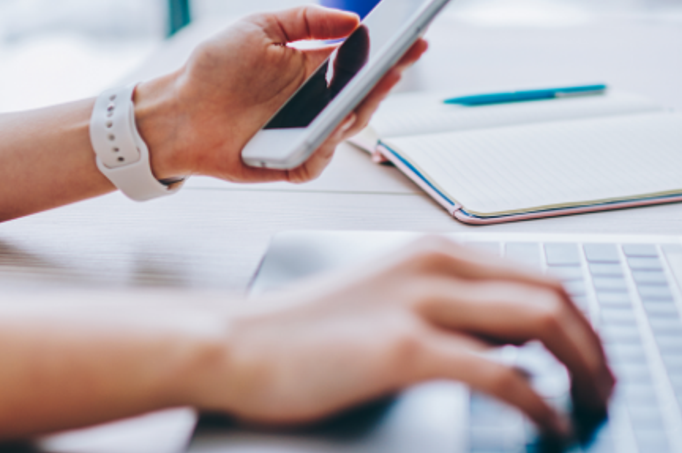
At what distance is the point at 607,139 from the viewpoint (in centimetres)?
79

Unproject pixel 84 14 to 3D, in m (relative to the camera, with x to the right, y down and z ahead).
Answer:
(-0.67, -0.55, 2.33)

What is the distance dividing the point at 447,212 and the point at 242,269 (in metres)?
0.18

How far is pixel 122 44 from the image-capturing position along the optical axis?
2330 millimetres

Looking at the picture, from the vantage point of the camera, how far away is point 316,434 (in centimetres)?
36

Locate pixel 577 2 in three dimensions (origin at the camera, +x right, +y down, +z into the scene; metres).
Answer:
(0.58, -0.55, 2.23)

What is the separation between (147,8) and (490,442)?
1958mm

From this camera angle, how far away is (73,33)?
7.86ft

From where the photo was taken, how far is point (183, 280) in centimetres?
57

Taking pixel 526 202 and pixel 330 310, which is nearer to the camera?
pixel 330 310

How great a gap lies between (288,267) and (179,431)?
16cm

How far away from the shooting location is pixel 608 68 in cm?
108

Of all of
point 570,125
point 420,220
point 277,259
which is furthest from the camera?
point 570,125

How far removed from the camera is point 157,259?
60 cm

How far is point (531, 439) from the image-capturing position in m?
0.36

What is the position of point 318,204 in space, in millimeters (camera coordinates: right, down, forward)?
(-18, -17, 701)

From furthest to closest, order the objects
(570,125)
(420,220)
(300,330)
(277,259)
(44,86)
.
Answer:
1. (44,86)
2. (570,125)
3. (420,220)
4. (277,259)
5. (300,330)

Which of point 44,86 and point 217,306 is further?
point 44,86

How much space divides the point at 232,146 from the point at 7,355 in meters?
0.36

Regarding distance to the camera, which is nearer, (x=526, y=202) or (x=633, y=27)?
(x=526, y=202)

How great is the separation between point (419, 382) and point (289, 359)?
0.17 ft

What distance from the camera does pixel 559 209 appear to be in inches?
26.2

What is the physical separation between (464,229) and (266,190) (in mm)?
181
